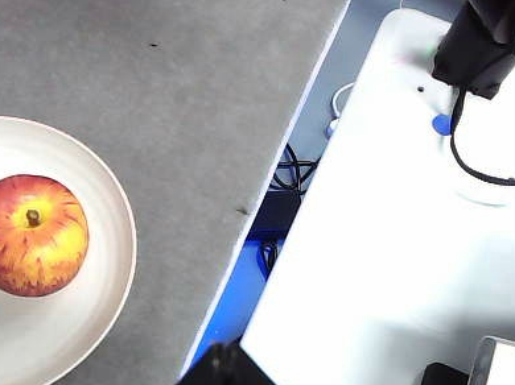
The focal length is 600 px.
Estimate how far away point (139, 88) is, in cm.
47.2
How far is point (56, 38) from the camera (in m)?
0.480
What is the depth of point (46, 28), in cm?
48.2
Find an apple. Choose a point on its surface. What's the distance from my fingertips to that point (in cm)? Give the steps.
Where the fingertips would meet: pixel (224, 363), depth ≈ 13.3 cm
Apple: pixel (28, 231), depth ≈ 36.1 cm
Ahead = object depth - fingertip depth = 36.1 - 13.3 = 22.8 cm
Right of the fingertips ≈ -11.8 cm
Down from the fingertips ≈ -3.3 cm
Total distance = sqrt(ahead^2 + right^2 + down^2) = sqrt(22.8^2 + (-11.8)^2 + (-3.3)^2) = 25.9 cm
